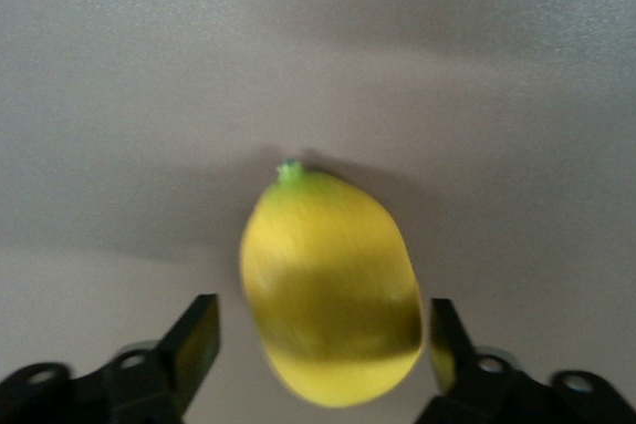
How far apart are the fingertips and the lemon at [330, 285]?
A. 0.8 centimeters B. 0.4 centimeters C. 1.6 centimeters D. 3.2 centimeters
D
